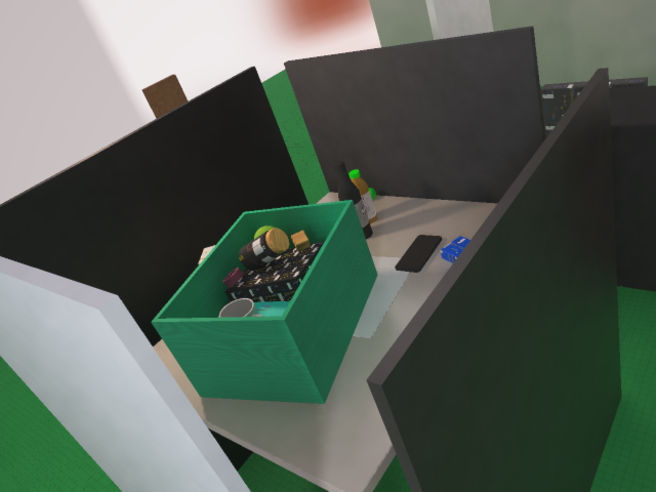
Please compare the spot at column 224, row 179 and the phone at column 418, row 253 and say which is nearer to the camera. The phone at column 418, row 253.
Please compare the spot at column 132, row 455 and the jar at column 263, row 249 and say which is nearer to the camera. The spot at column 132, row 455.
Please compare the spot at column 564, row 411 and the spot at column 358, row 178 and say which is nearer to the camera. The spot at column 564, row 411.
